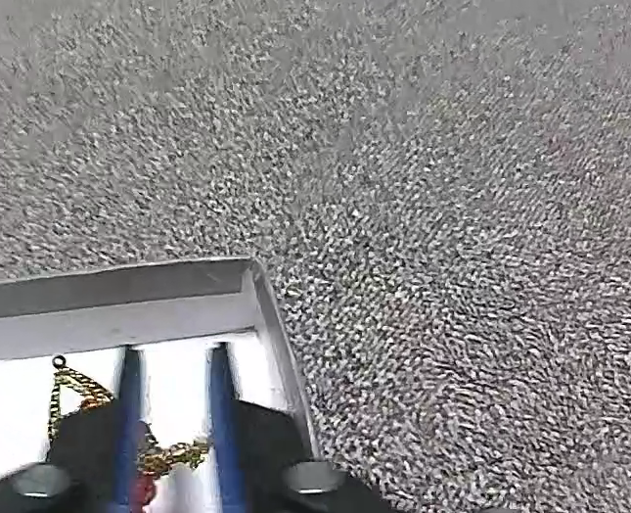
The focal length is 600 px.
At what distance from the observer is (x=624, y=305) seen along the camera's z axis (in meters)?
0.18

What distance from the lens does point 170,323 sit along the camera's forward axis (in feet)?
0.55

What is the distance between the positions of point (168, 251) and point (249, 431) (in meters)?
0.12

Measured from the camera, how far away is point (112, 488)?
0.08 meters

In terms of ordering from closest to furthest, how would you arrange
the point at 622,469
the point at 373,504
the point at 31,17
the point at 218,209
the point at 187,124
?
1. the point at 373,504
2. the point at 622,469
3. the point at 218,209
4. the point at 187,124
5. the point at 31,17

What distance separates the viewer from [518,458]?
0.16 m

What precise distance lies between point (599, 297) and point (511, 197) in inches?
1.96

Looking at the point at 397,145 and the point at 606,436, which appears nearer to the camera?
the point at 606,436

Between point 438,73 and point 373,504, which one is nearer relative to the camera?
point 373,504

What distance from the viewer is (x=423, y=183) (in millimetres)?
218

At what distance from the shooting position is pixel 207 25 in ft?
0.94

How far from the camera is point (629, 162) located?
0.23 metres

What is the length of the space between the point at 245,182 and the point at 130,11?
150mm

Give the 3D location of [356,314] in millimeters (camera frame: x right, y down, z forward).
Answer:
(13, 18, 185)

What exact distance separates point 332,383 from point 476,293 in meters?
0.06

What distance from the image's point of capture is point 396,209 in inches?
8.28

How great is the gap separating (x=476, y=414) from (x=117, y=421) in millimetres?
107

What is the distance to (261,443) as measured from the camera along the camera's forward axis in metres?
0.10

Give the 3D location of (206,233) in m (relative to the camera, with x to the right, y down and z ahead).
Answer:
(-0.038, -0.008, 0.207)

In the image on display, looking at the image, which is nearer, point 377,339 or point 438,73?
point 377,339

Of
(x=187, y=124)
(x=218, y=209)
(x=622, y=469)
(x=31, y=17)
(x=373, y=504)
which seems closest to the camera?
(x=373, y=504)

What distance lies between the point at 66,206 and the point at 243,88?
0.09 m

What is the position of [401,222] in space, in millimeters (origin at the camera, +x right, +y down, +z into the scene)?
(30, -11, 207)
